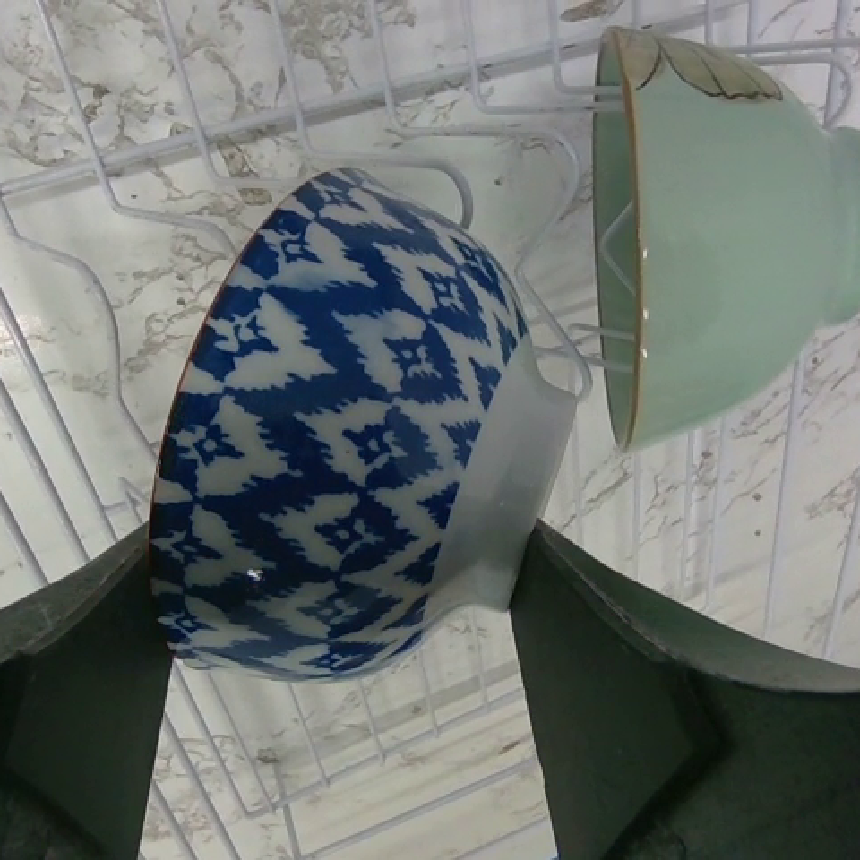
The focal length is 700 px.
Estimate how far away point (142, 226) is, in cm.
23.5
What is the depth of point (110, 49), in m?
0.210
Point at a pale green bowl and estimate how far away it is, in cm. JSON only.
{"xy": [748, 246], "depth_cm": 16.5}
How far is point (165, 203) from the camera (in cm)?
23.4
